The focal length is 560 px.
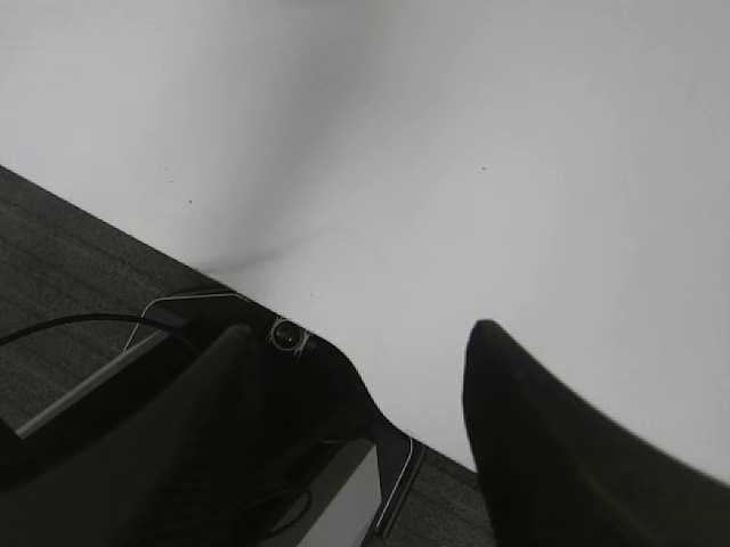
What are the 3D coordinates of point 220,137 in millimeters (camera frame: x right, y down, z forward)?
(-95, -75, 365)

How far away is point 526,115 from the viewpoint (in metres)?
0.321

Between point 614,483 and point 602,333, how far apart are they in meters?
0.259

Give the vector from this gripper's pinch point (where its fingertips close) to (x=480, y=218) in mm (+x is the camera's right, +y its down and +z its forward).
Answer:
(67, -45, 202)

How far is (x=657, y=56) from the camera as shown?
0.307 m

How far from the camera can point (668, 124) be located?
11.95 inches

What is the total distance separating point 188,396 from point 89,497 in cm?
2.6

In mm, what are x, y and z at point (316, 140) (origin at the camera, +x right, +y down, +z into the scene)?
(-32, -70, 349)

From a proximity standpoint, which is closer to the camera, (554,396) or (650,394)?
(554,396)

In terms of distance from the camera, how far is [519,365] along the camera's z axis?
0.097m

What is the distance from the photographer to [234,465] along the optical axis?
0.102 meters

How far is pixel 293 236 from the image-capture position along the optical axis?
348mm

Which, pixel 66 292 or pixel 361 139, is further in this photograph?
pixel 66 292

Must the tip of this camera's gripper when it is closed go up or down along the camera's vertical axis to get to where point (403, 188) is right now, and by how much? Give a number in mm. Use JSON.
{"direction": "up", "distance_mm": 64}

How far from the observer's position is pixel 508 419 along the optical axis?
92 millimetres

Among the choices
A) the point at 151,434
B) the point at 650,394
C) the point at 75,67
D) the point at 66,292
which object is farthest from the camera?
the point at 66,292

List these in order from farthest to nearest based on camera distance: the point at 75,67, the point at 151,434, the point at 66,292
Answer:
1. the point at 66,292
2. the point at 75,67
3. the point at 151,434

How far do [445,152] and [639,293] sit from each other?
132 mm

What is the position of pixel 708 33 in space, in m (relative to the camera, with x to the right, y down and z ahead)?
(0.183, -0.117, 0.301)

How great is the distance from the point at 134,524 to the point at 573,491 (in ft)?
0.160

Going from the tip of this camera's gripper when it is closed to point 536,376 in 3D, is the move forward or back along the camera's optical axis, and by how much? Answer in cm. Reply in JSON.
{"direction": "back", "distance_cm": 2.8}

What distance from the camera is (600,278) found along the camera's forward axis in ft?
1.006

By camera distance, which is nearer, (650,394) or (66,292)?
(650,394)

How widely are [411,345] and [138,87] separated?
9.93 inches

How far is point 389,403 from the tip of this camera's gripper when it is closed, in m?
0.218

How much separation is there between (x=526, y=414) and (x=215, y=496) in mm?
51

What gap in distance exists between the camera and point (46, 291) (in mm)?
1115
